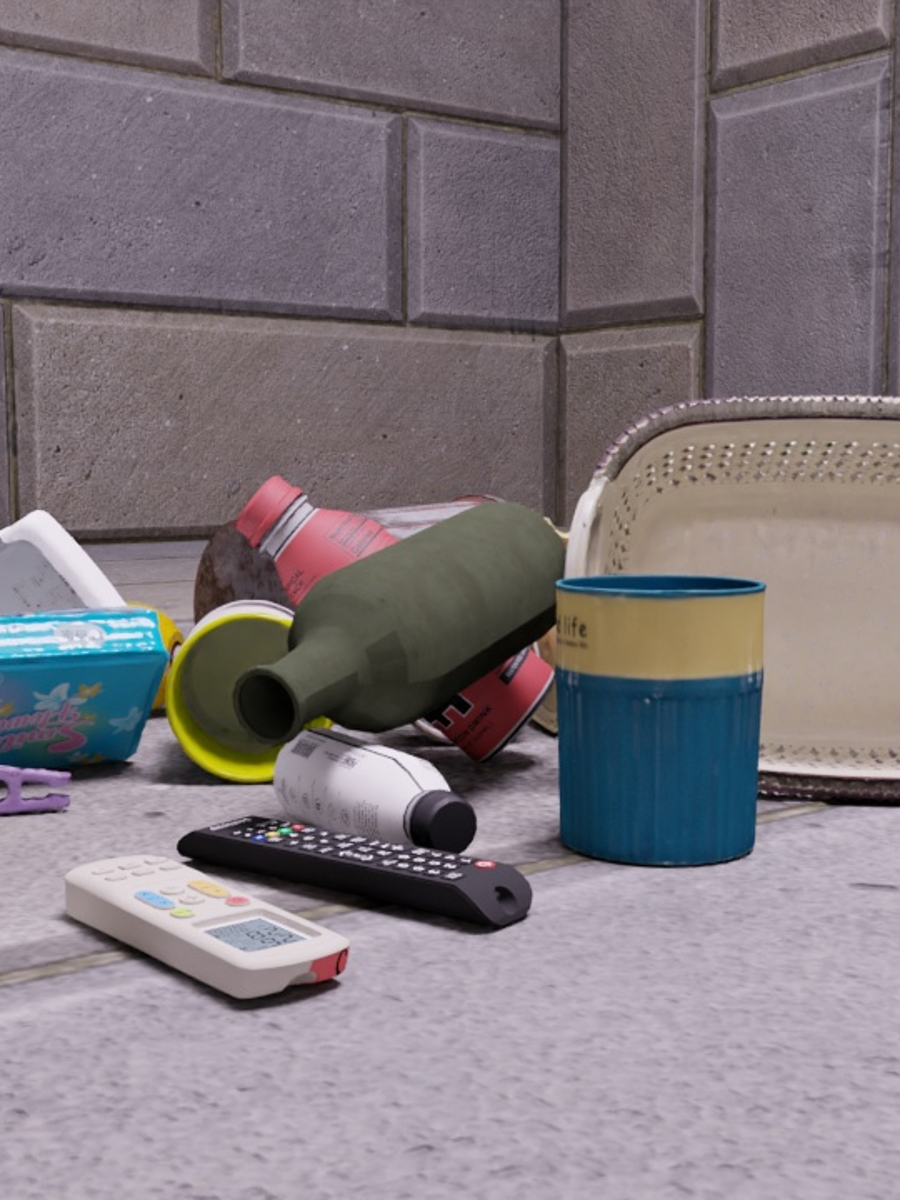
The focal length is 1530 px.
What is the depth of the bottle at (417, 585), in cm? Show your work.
Endpoints: (236, 681), (552, 679)
Real span: about 16.0 cm
Apparent span = sqrt((552 - 236)^2 + (681 - 679)^2) = 316 px
Distance = focal length * real span / apparent span = 1530 * 16.0 / 316 = 77.5 cm
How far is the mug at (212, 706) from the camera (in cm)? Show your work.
Endpoints: (232, 602), (232, 782)
Real span: about 9.2 cm
Apparent span = 782 - 602 = 180 px
Distance = focal length * real span / apparent span = 1530 * 9.2 / 180 = 78.2 cm
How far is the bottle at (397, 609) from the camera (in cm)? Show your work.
Endpoints: (235, 712), (564, 560)
Real span: about 15.5 cm
Apparent span = sqrt((564 - 235)^2 + (712 - 560)^2) = 362 px
Distance = focal length * real span / apparent span = 1530 * 15.5 / 362 = 65.5 cm
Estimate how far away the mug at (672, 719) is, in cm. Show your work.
Endpoints: (659, 574), (659, 866)
Real span: about 11.9 cm
Apparent span = 866 - 574 = 292 px
Distance = focal length * real span / apparent span = 1530 * 11.9 / 292 = 62.4 cm
